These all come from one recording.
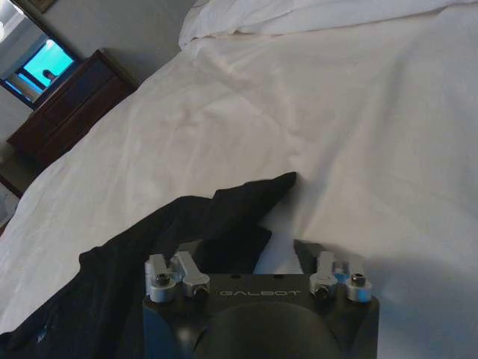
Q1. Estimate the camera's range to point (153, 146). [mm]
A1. 554 mm

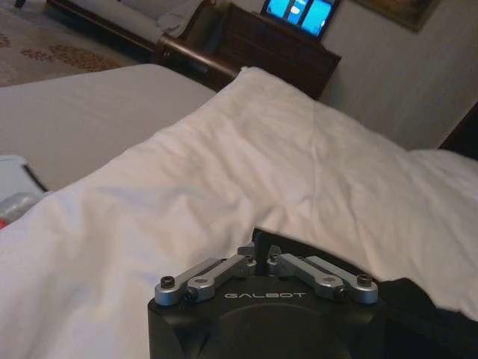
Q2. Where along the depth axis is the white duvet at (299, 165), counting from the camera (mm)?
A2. 584 mm

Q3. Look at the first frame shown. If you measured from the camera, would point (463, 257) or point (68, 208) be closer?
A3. Point (463, 257)

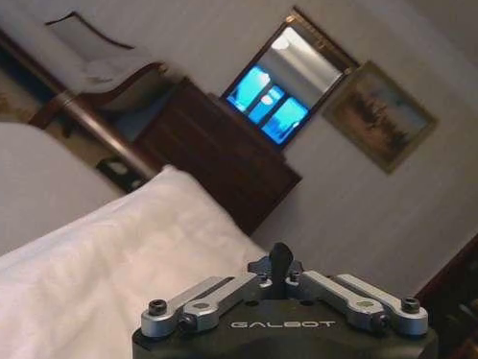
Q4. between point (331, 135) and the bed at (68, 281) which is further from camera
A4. Point (331, 135)

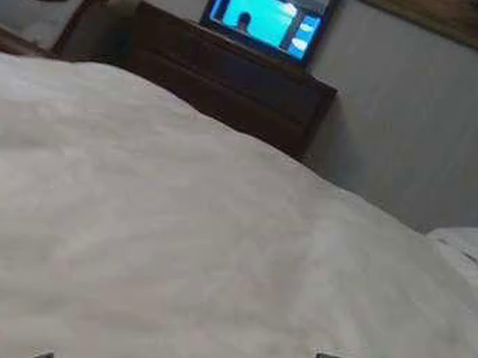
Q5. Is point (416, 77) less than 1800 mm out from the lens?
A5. Nope

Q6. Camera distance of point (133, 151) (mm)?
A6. 702 mm

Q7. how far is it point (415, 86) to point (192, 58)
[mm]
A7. 1283 mm

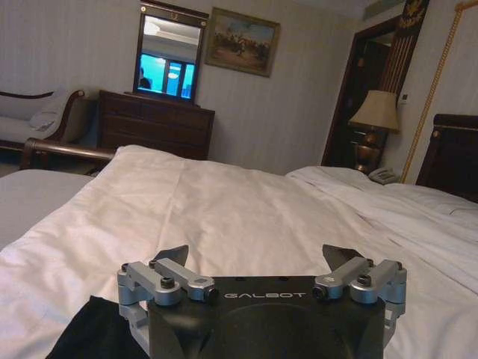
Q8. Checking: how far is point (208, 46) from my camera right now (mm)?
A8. 3370 mm

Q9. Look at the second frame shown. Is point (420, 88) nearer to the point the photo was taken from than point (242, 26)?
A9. Nope

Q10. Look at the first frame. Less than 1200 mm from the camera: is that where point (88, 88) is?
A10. Nope

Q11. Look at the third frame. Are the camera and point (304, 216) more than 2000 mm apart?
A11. Yep

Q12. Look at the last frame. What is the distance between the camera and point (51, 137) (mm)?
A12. 2691 mm

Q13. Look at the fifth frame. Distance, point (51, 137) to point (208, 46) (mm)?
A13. 1910 mm

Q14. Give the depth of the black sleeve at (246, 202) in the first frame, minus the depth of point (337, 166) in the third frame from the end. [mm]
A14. -3034 mm

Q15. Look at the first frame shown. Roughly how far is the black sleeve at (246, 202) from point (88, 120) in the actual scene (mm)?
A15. 2843 mm

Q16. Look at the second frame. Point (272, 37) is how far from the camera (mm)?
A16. 2755 mm

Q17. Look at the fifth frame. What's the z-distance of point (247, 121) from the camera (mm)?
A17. 3691 mm

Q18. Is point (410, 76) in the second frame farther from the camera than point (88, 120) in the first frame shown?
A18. Yep

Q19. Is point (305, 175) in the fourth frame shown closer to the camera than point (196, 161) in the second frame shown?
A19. Nope

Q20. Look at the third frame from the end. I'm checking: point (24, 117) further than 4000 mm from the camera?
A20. Nope

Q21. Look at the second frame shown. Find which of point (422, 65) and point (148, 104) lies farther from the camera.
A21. Point (422, 65)

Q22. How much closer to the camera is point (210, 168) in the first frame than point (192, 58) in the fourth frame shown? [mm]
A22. 2632 mm

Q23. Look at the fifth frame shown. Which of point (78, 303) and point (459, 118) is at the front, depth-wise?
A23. Point (78, 303)

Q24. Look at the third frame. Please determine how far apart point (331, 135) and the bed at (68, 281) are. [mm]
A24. 2968 mm

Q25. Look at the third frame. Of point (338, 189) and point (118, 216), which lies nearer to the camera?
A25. Point (118, 216)

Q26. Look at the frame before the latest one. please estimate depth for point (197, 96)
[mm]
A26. 3040 mm

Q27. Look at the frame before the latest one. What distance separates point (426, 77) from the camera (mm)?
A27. 3341 mm

